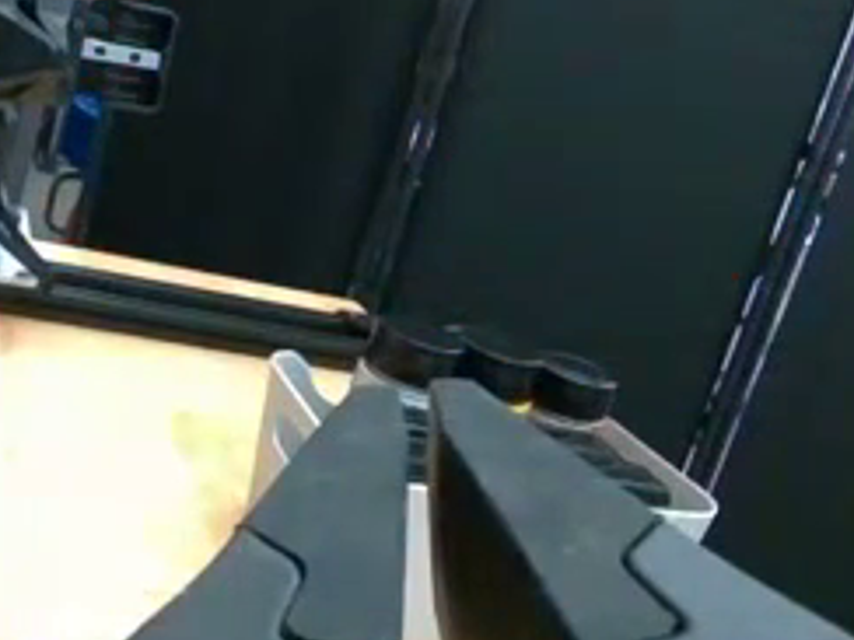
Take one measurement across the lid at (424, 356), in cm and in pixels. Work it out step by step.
Real span ≈ 4.5 cm
Opposite edges: (369, 341), (457, 366)
Span in pixels = √((457 - 369)² + (366 - 341)²) = 91 px
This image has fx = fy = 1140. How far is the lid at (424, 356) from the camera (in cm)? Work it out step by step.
Distance = focal length × real span / span in pixels = 1140 × 4.5 / 91 = 56.4 cm
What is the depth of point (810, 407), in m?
1.678
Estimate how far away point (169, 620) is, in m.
0.061
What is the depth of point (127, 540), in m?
0.513
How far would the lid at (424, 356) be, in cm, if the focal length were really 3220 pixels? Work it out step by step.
Distance = focal length × real span / span in pixels = 3220 × 4.5 / 91 = 159.2 cm
